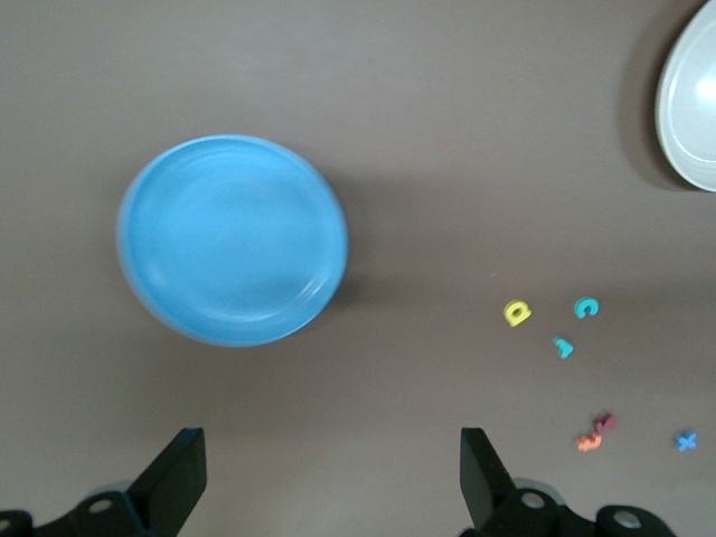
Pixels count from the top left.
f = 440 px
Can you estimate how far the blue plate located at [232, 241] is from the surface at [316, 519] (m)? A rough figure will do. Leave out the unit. 0.37
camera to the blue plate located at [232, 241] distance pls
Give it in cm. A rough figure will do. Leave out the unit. 41
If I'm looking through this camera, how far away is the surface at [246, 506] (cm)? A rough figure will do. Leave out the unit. 52
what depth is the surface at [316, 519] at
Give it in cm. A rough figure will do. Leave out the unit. 54
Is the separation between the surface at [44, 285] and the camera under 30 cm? No.
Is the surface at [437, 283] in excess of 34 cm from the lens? Yes.
